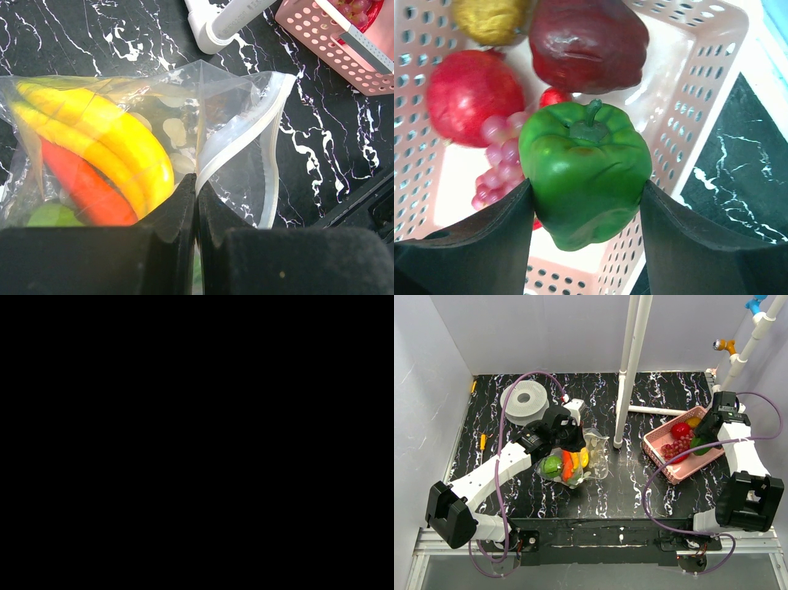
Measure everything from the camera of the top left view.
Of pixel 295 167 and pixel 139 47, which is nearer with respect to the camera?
pixel 139 47

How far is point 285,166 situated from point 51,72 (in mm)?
305

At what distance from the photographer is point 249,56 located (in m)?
0.343

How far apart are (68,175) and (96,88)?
9.2cm

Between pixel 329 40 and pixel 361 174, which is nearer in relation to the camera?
pixel 329 40

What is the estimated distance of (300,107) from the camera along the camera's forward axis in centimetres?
36.9

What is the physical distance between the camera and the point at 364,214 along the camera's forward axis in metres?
0.410

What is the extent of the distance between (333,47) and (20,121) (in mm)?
368

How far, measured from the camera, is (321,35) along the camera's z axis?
0.326 metres

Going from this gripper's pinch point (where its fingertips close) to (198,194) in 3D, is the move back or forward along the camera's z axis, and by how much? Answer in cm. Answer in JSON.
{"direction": "back", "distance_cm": 3.3}

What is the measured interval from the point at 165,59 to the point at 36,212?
21.1 cm

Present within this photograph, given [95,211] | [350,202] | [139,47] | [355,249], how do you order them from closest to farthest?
[355,249]
[95,211]
[139,47]
[350,202]

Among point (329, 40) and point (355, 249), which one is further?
point (329, 40)

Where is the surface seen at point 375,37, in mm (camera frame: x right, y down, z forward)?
(272, -168, 398)

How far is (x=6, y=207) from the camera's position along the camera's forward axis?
267 mm

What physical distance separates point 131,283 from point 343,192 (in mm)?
435

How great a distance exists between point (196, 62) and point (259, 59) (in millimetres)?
88

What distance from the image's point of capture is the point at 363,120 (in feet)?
1.325

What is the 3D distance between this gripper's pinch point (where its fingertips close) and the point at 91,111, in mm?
135

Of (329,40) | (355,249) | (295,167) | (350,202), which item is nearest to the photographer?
(355,249)

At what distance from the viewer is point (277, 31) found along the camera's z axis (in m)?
0.354

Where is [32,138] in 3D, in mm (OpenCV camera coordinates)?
(-159, -9, 258)

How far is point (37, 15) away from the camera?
27.1cm

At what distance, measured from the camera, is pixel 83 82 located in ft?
0.904

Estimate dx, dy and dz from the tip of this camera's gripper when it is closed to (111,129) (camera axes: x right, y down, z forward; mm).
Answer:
(-75, -35, 86)

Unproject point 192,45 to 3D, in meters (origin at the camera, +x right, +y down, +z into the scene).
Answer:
(-0.005, -0.123, 0.320)

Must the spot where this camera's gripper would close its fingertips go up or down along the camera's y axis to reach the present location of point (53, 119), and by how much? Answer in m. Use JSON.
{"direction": "up", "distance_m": 0.045}
